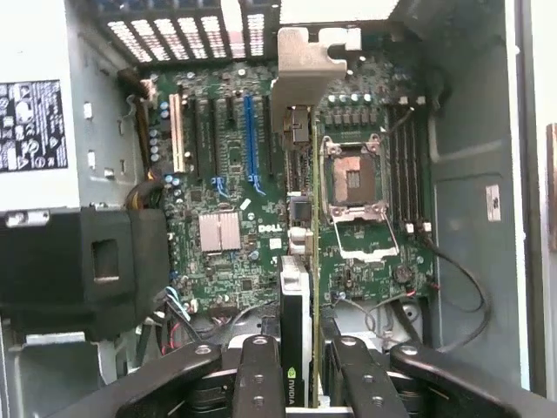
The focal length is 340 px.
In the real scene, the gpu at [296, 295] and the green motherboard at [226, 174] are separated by 285 millimeters, point to point.
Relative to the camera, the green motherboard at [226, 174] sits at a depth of 393 millimeters.
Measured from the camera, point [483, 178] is 308 millimeters away.
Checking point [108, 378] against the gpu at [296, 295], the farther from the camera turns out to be point [108, 378].
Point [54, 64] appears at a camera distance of 244 millimeters.
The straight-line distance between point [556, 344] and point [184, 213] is 362 millimeters.
